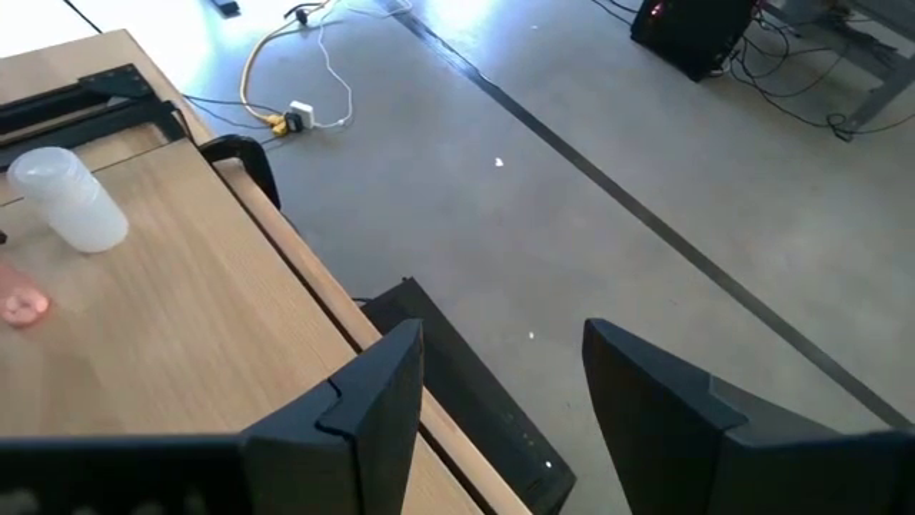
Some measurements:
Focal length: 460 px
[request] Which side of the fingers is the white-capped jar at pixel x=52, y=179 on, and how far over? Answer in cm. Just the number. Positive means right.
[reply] -23.3
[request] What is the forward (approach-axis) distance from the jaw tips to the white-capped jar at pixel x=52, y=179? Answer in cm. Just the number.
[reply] 14.8
